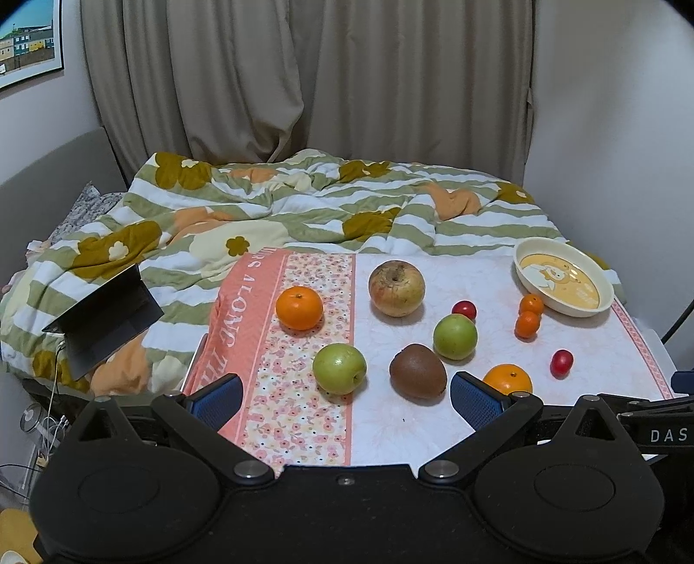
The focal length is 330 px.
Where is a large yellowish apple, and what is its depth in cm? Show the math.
Location: (396, 283)
Opposite edges: (384, 262), (409, 313)
Span in the image = √((409 − 384)² + (313 − 262)²) = 57 px
True span ≈ 7.2 cm
Distance = focal length × true span / span in the image = 330 × 7.2 / 57 = 41.7 cm
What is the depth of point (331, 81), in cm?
119.8
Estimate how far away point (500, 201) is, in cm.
109.7
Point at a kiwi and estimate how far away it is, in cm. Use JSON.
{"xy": [417, 372], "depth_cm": 31.7}
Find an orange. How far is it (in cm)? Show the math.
Location: (297, 306)
Opposite edges: (275, 308), (322, 308)
Span in the image = 322 − 275 = 47 px
True span ≈ 5.8 cm
Distance = focal length × true span / span in the image = 330 × 5.8 / 47 = 40.7 cm
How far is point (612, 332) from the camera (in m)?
0.39
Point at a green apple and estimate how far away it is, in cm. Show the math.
Location: (338, 363)
Opposite edges: (320, 349), (357, 386)
Span in the image = √((357 − 320)² + (386 − 349)²) = 52 px
True span ≈ 5.3 cm
Distance = focal length × true span / span in the image = 330 × 5.3 / 52 = 33.6 cm
